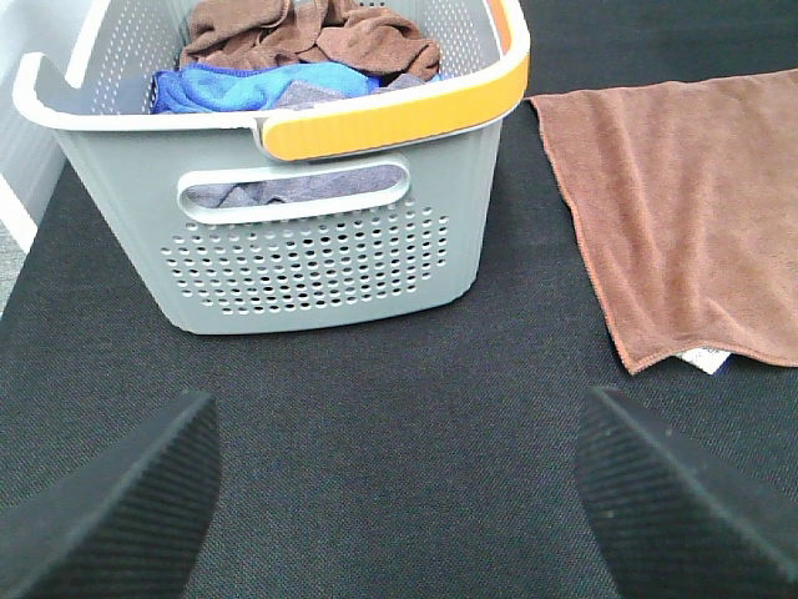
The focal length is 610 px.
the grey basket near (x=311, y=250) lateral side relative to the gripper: left
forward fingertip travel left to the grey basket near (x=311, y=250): 24.7 centimeters
